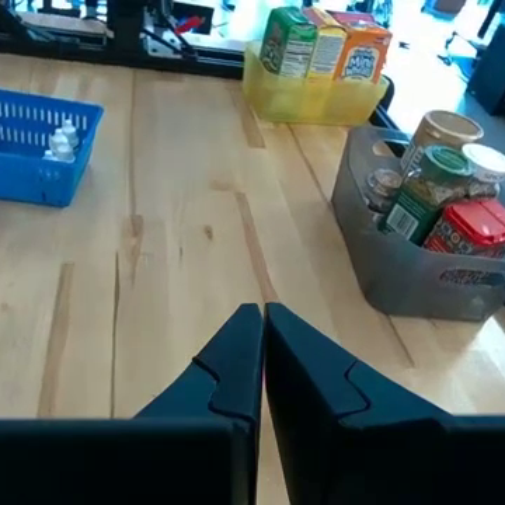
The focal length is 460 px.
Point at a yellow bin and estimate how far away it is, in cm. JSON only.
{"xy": [288, 98], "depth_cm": 61.0}
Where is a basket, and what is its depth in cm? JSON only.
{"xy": [0, 170], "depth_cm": 38.5}
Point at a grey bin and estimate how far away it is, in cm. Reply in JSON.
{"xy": [400, 268], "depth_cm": 36.0}
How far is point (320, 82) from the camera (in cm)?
60.5
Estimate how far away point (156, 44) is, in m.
0.680
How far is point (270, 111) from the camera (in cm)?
61.9
